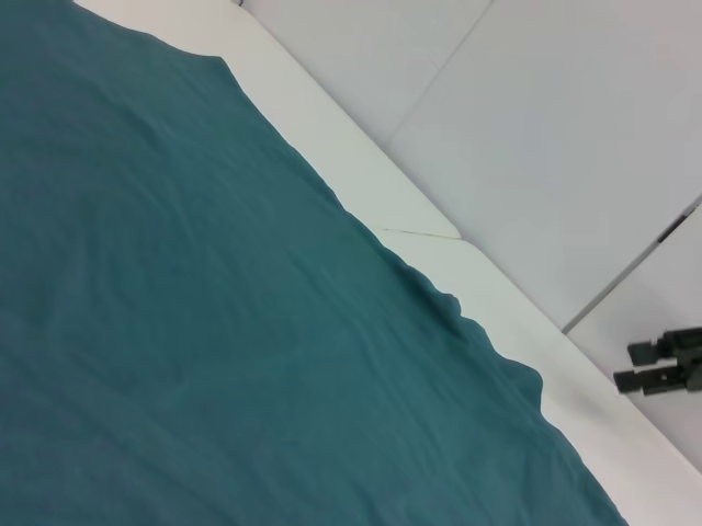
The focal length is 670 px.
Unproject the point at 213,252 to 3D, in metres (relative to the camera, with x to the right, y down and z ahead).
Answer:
(-0.089, -0.010, 0.457)

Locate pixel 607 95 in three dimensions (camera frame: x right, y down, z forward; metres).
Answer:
(0.320, -0.209, 0.819)

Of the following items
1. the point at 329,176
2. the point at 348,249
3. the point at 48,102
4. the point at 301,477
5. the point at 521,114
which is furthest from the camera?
the point at 521,114

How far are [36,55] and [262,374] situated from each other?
31.9cm

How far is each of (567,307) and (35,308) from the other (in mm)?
681

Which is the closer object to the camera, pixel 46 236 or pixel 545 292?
pixel 46 236

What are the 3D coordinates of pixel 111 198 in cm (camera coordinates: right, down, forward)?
(-14.9, -4.4, 43.1)

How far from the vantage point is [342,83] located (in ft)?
3.410

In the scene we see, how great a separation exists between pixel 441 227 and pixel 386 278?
0.285 meters

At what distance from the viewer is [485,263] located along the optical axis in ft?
2.870

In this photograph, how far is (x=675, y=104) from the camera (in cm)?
77.6

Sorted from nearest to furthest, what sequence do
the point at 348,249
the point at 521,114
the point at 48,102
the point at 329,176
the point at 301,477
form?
the point at 301,477
the point at 48,102
the point at 348,249
the point at 329,176
the point at 521,114

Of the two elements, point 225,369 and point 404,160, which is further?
point 404,160

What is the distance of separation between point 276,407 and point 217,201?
8.08 inches

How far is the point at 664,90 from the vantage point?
78.3 centimetres

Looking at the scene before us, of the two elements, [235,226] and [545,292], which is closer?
[235,226]

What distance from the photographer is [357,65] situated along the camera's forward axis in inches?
40.35

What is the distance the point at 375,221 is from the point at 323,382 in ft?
1.094

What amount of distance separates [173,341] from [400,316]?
249 mm

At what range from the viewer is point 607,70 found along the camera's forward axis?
0.820 m

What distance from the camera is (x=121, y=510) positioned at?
26.3cm

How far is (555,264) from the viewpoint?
0.854 m

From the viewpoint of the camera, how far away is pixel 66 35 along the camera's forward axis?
1.881 ft
